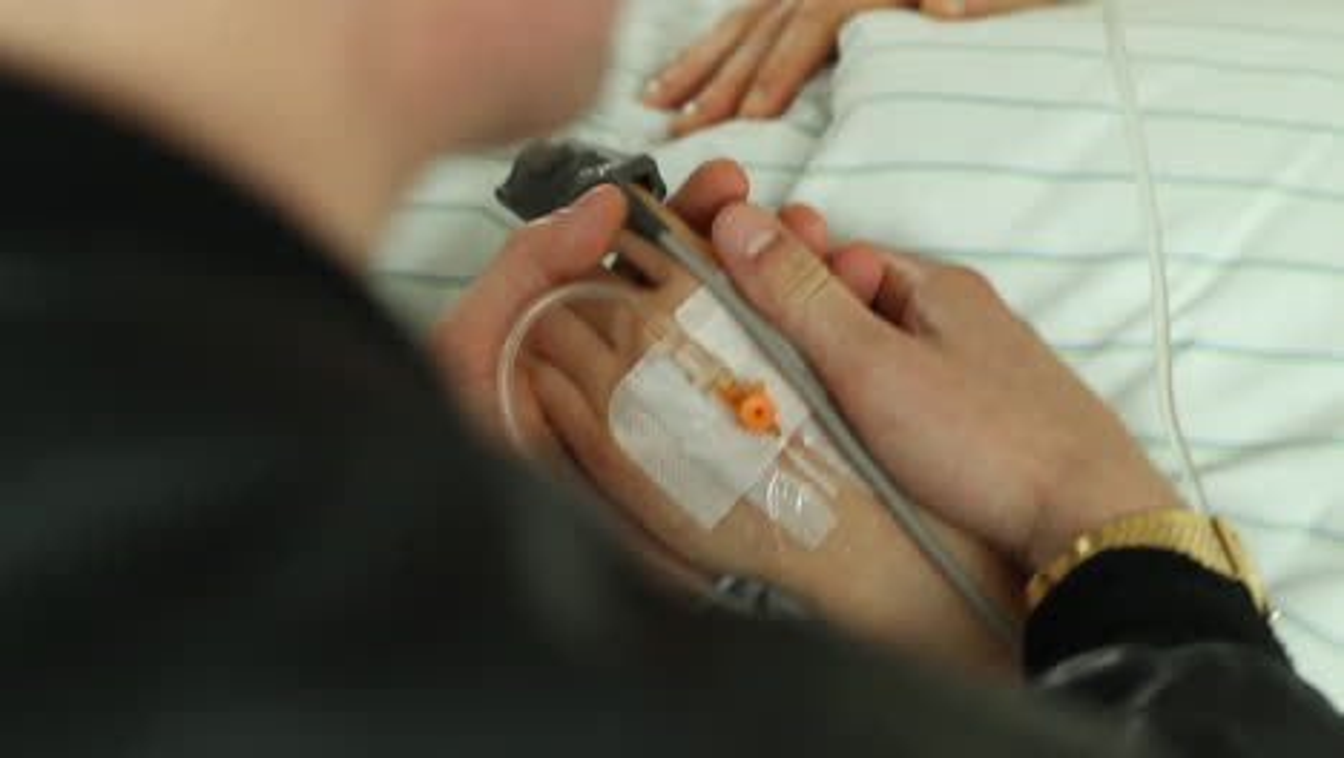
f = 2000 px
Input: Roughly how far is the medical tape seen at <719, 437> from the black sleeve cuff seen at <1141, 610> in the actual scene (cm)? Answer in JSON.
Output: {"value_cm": 16.5}
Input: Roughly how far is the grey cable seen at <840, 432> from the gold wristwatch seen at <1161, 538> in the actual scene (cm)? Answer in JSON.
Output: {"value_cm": 11.8}
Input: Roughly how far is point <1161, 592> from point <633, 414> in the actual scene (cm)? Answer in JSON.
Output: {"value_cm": 19.8}
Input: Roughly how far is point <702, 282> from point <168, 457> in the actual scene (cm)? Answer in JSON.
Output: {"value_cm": 35.5}
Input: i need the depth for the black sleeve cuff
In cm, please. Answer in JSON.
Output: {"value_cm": 62.1}
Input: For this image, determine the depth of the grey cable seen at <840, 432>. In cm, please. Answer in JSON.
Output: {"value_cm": 70.4}
